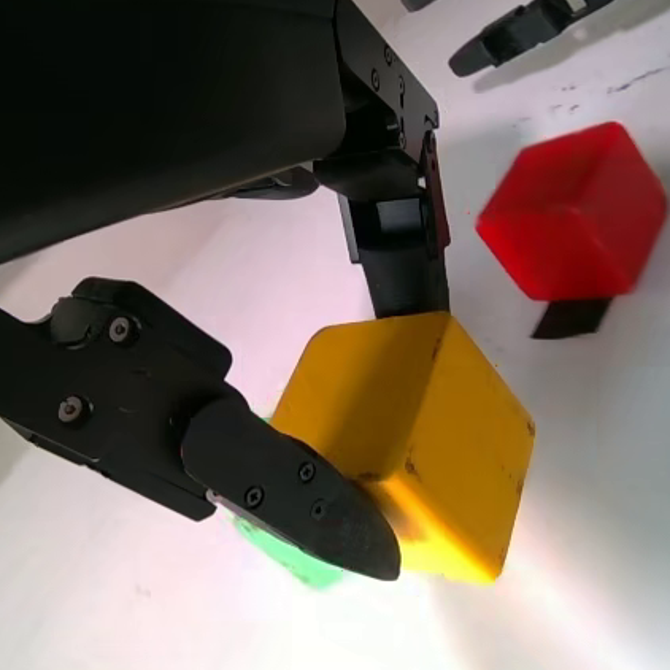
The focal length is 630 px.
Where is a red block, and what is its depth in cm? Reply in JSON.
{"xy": [572, 219], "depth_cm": 22.1}
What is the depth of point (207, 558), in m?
0.30
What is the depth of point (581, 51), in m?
0.38
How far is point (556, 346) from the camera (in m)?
0.24
